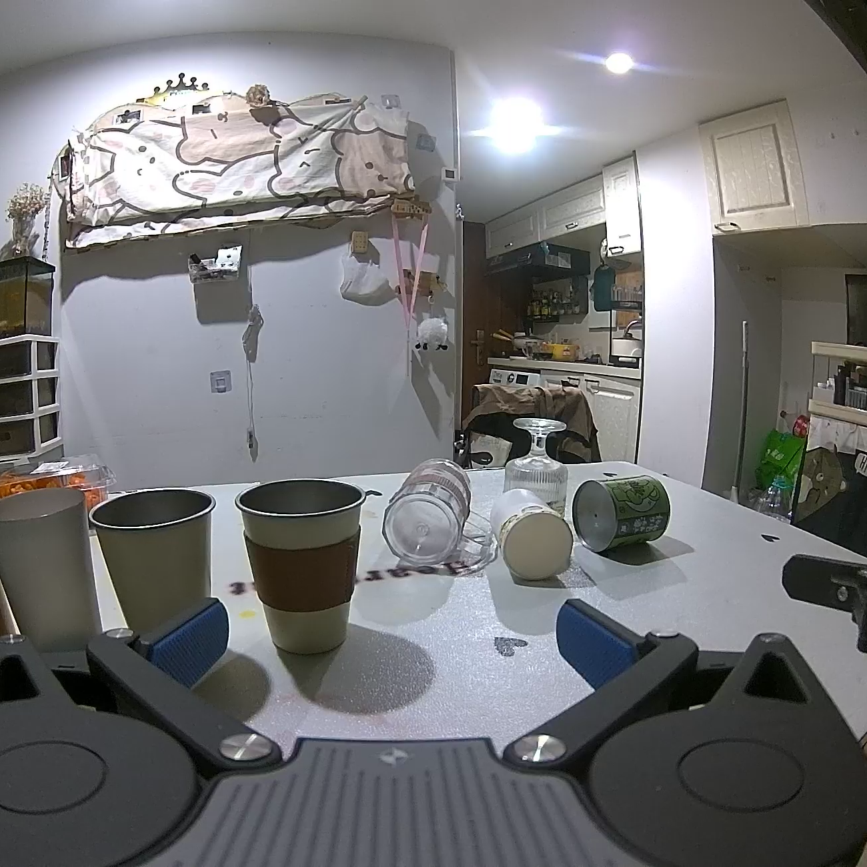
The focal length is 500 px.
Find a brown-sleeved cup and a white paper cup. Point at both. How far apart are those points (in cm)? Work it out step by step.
Brown-sleeved cup: pixel (302, 525), depth ≈ 28.6 cm
White paper cup: pixel (35, 531), depth ≈ 24.0 cm
Difference in the image plane ≈ 15.9 cm
Depth difference = 28.6 - 24.0 = 4.6 cm
Distance = sqrt(difference in the image plane^2 + depth difference^2) = sqrt(15.9^2 + 4.6^2) = 16.6 cm
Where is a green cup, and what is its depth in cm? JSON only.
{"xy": [613, 513], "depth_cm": 45.6}
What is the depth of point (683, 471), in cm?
183.5
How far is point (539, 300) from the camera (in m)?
3.525
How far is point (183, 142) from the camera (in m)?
1.024
